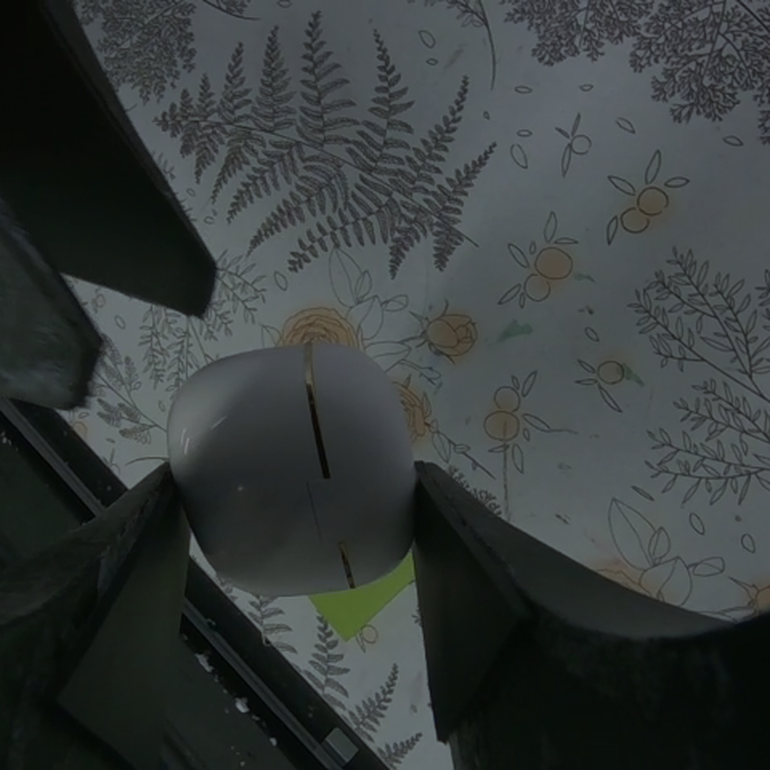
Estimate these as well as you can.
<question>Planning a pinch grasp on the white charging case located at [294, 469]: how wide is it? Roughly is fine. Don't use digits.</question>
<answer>Four centimetres.</answer>
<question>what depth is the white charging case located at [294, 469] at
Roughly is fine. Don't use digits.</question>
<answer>Twelve centimetres.</answer>
